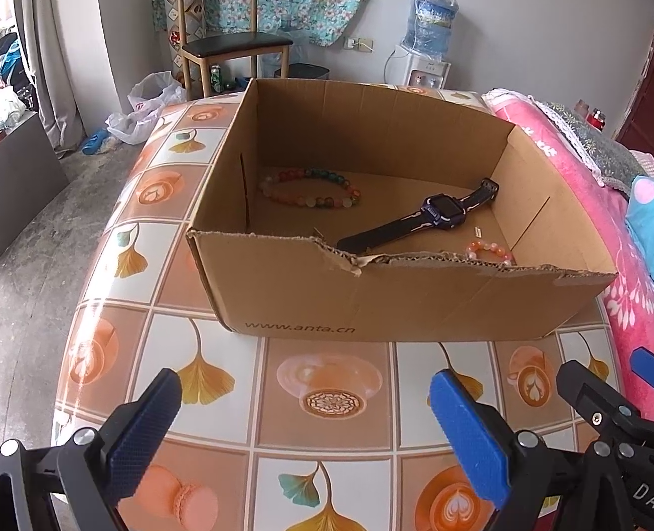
**Find a wooden chair and give the pixel.**
column 227, row 47

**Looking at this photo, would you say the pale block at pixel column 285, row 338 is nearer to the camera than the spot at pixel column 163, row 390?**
The camera can't see the pale block from here.

**Find the dark smartwatch. Give the pixel, then the depth in cm.**
column 422, row 220, 30 centimeters

**Give the pixel coordinates of an open cardboard box.**
column 401, row 298

**patterned table visible?**
yes

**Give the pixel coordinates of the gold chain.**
I can't see the gold chain here.

